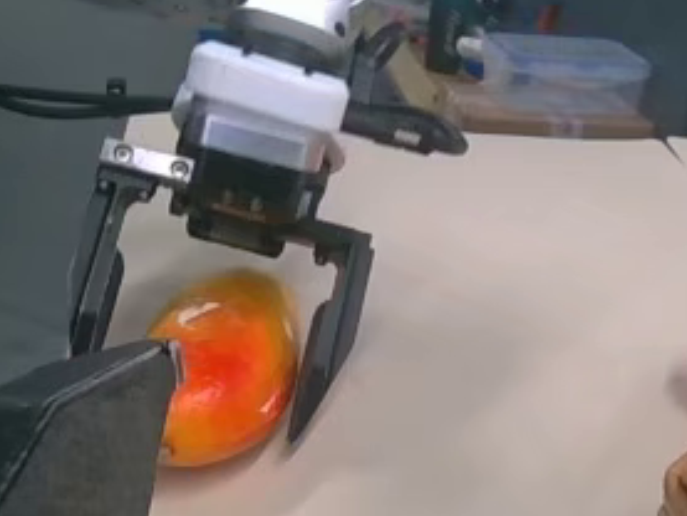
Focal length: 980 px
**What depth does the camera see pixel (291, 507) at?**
344 millimeters

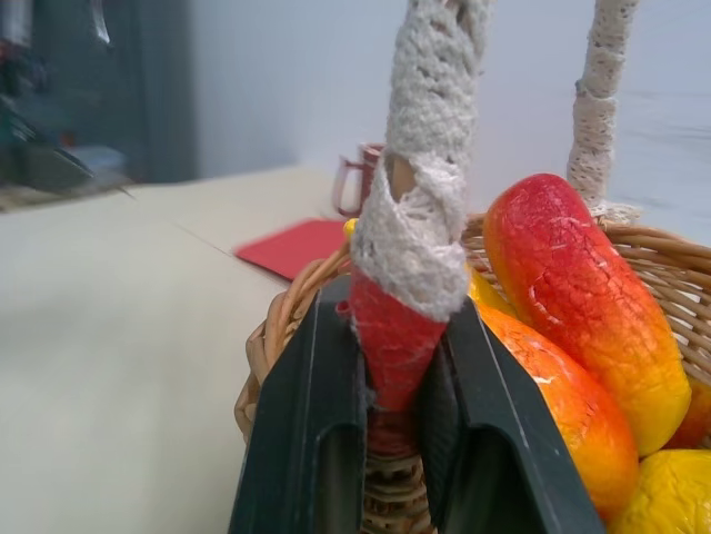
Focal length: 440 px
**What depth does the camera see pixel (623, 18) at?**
161 millimeters

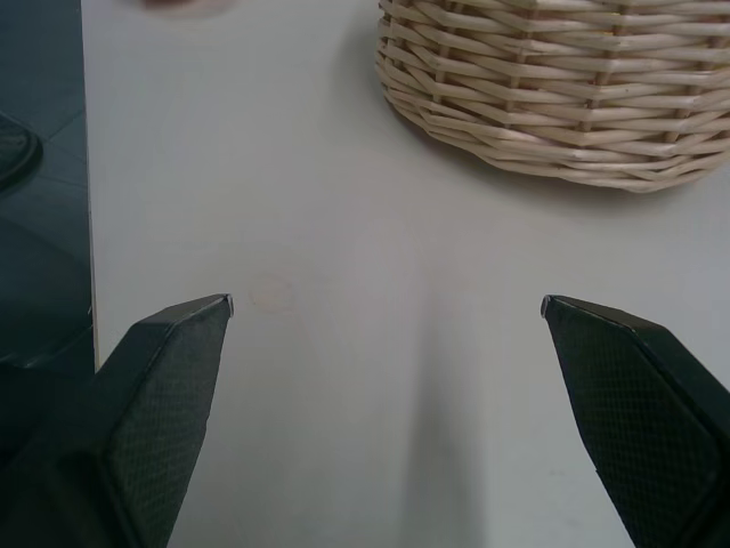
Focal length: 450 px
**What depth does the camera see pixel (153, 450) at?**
64 millimeters

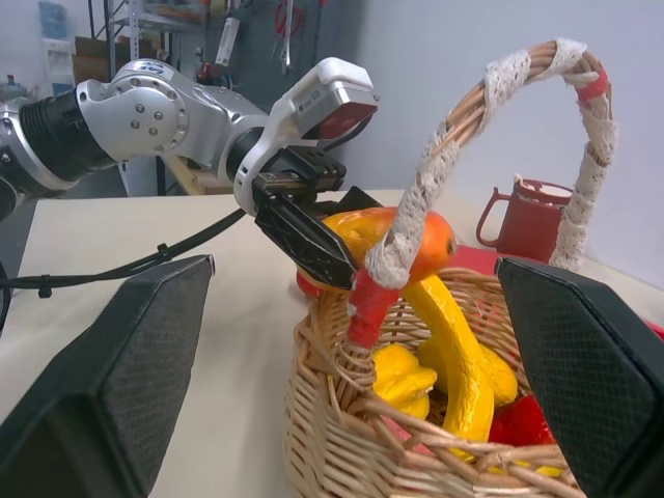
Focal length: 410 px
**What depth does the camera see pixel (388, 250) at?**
161 millimeters

